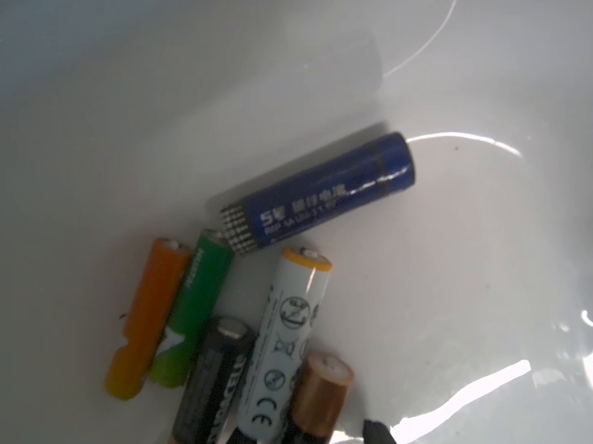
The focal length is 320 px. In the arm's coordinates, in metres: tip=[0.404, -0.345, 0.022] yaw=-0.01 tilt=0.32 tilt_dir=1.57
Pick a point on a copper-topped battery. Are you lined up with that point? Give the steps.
Copper-topped battery: pixel (315, 401)
Going straight down, the gripper lands at: (311, 421)
Gap right in the image: about 0.001 m
Gap up in the image: about 0.012 m
Image right, in the arm's axes = (cos(yaw), sin(yaw)) = (cos(-0.01), sin(-0.01)) = (1.000, -0.010)
Image up, in the arm's axes = (-sin(yaw), cos(yaw)) = (0.010, 1.000)
Move = gap right * image right + gap up * image up = 0.001 * (1.000, -0.010) + 0.012 * (0.010, 1.000) = (0.001, 0.012) m
New position = tip + move = (0.404, -0.345) + (0.001, 0.012) = (0.405, -0.333) m
Length of the move = sqrt(0.001^2 + 0.012^2) = 0.012 m
Lined up (within 0.02 m)? 0.012 < 0.02, so yes
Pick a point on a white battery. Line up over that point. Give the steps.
White battery: pixel (287, 337)
Going straight down, the gripper lands at: (311, 421)
Gap right in the image: about -0.006 m
Gap up in the image: about 0.028 m
Image right, in the arm's axes = (cos(yaw), sin(yaw)) = (cos(-0.01), sin(-0.01)) = (1.000, -0.010)
Image up, in the arm's axes = (-sin(yaw), cos(yaw)) = (0.010, 1.000)
Move = gap right * image right + gap up * image up = -0.006 * (1.000, -0.010) + 0.028 * (0.010, 1.000) = (-0.006, 0.028) m
New position = tip + move = (0.404, -0.345) + (-0.006, 0.028) = (0.398, -0.317) m
Length of the move = sqrt((-0.006)^2 + 0.028^2) = 0.029 m
Lined up before the move (within 0.02 m)? 0.029 >= 0.02, so no
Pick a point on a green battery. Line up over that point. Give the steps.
Green battery: pixel (197, 306)
Going straight down, the gripper lands at: (311, 421)
Gap right in the image: about -0.031 m
Gap up in the image: about 0.035 m
Image right, in the arm's axes = (cos(yaw), sin(yaw)) = (cos(-0.01), sin(-0.01)) = (1.000, -0.010)
Image up, in the arm's axes = (-sin(yaw), cos(yaw)) = (0.010, 1.000)
Move = gap right * image right + gap up * image up = -0.031 * (1.000, -0.010) + 0.035 * (0.010, 1.000) = (-0.031, 0.035) m
New position = tip + move = (0.404, -0.345) + (-0.031, 0.035) = (0.373, -0.310) m
Length of the move = sqrt((-0.031)^2 + 0.035^2) = 0.047 m
Lined up before the move (within 0.02 m)? 0.047 >= 0.02, so no
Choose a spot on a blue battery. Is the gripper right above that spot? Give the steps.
Blue battery: pixel (322, 191)
Going straight down, the gripper lands at: (311, 421)
Gap right in the image: about 0.002 m
Gap up in the image: about 0.063 m
Image right, in the arm's axes = (cos(yaw), sin(yaw)) = (cos(-0.01), sin(-0.01)) = (1.000, -0.010)
Image up, in the arm's axes = (-sin(yaw), cos(yaw)) = (0.010, 1.000)
Move = gap right * image right + gap up * image up = 0.002 * (1.000, -0.010) + 0.063 * (0.010, 1.000) = (0.003, 0.063) m
New position = tip + move = (0.404, -0.345) + (0.003, 0.063) = (0.407, -0.282) m
Length of the move = sqrt(0.003^2 + 0.063^2) = 0.063 m
Lined up (within 0.02 m)? 0.063 >= 0.02, so no
